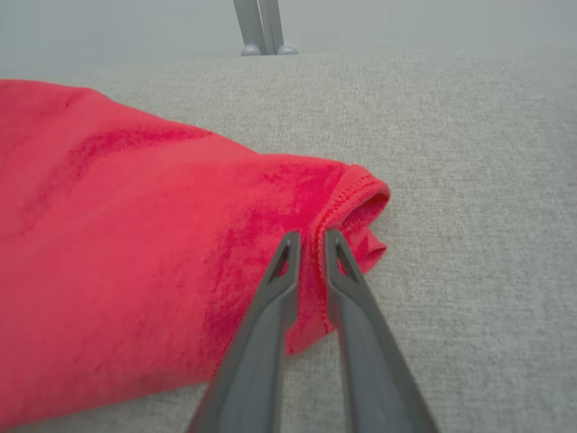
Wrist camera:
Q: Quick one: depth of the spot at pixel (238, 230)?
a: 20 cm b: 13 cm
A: b
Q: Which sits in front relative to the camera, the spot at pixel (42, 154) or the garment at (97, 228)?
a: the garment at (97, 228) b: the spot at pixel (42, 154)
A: a
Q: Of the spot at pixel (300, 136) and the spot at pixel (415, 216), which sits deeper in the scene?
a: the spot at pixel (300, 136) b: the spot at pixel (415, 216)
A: a
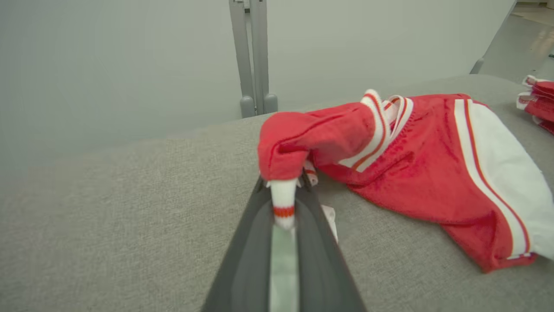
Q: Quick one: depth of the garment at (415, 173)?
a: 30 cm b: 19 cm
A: b
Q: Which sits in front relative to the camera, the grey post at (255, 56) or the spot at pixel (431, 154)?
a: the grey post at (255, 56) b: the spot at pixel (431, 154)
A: b
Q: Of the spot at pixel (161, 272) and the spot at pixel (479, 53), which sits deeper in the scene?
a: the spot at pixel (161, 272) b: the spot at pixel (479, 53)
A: b
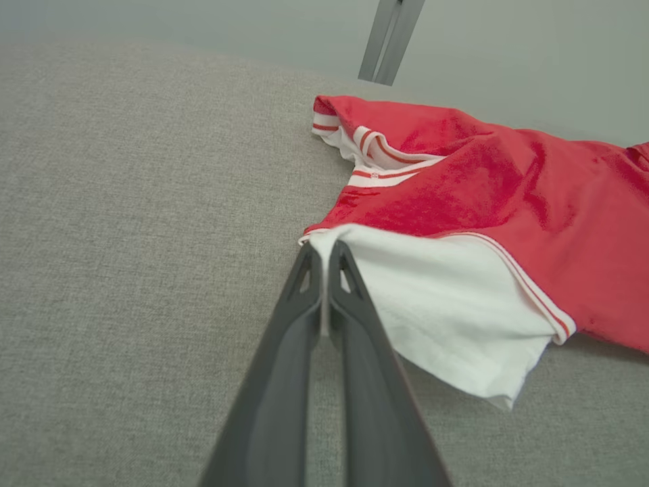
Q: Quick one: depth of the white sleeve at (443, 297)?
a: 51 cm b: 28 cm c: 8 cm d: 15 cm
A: d
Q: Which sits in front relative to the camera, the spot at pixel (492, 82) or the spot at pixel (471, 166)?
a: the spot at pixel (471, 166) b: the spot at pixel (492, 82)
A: a
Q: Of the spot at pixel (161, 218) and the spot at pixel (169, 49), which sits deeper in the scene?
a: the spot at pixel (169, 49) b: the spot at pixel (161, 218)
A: a
